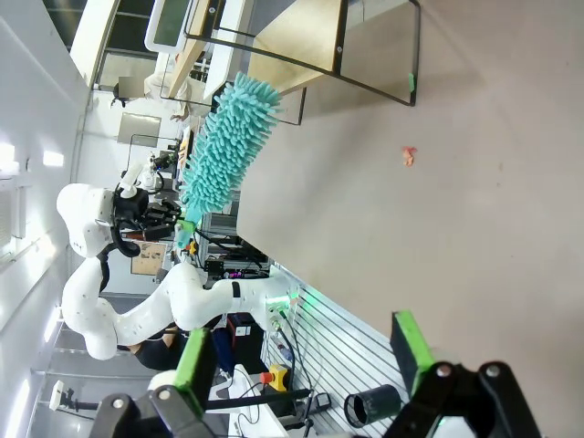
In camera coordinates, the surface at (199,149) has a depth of 55.7 centimeters.
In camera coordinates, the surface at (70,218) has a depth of 64.3 centimeters.
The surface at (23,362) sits 254.8 centimeters from the camera.
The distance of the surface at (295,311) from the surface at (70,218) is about 73.2 centimeters.
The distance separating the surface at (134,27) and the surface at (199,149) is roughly 576.8 centimeters.
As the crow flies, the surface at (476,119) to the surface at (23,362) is 428.2 centimeters.
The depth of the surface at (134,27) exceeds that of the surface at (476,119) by 412.9 centimeters.
